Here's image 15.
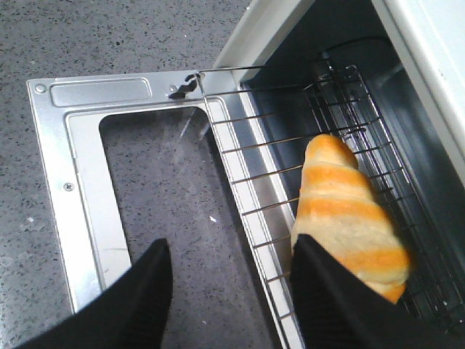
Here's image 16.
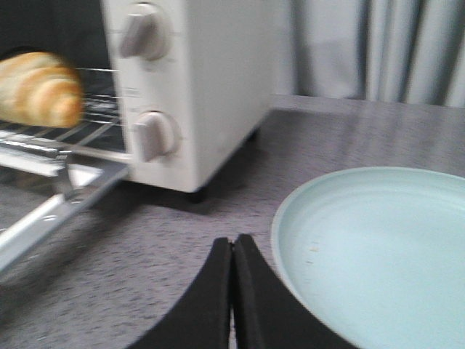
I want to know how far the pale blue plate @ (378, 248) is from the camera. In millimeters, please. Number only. 264
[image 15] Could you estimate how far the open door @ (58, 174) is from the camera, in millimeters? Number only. 239
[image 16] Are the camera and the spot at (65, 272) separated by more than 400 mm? no
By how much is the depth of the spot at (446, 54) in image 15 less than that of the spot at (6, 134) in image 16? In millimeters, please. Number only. 127
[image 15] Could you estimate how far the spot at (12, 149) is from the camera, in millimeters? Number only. 267
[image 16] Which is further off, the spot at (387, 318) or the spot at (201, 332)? spot at (387, 318)
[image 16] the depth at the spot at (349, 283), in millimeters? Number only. 236
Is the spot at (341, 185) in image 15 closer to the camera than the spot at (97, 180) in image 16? yes
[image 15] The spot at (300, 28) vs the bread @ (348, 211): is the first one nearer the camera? no
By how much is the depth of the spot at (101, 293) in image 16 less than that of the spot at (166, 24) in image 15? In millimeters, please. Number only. 134
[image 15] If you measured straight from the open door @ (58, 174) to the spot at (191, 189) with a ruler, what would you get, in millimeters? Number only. 110
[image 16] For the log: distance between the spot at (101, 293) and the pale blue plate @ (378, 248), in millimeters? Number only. 198
